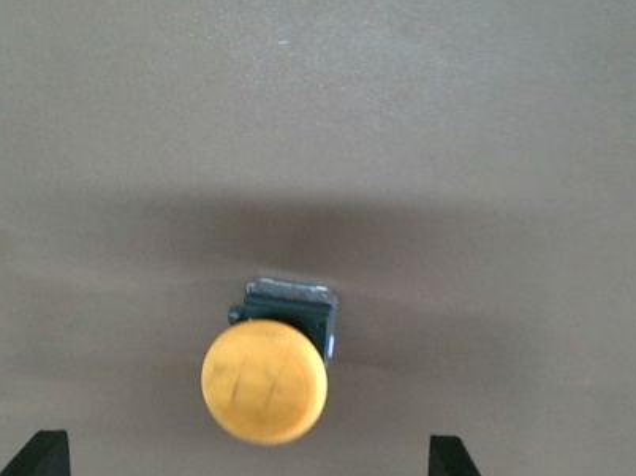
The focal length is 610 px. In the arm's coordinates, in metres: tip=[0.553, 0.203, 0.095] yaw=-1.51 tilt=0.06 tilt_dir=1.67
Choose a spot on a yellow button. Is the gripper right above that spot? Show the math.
Yellow button: pixel (265, 383)
Spot straight below the gripper: (264, 414)
Offset right in the image ≈ 0.001 m
Offset up in the image ≈ 0.009 m
Image right, in the arm's axes = (cos(yaw), sin(yaw)) = (cos(-1.51), sin(-1.51)) = (0.061, -0.998)
Image up, in the arm's axes = (-sin(yaw), cos(yaw)) = (0.998, 0.061)
Move = offset right × image right + offset up × image up = 0.001 × (0.061, -0.998) + 0.009 × (0.998, 0.061) = (0.009, 0.000) m
Goal = tip + move = (0.553, 0.203) + (0.009, 0.000) = (0.562, 0.203) m
Length of the move = √(0.009² + 0.000²) = 0.009 m
Lined up (within 0.02 m)? 0.009 < 0.02, so yes
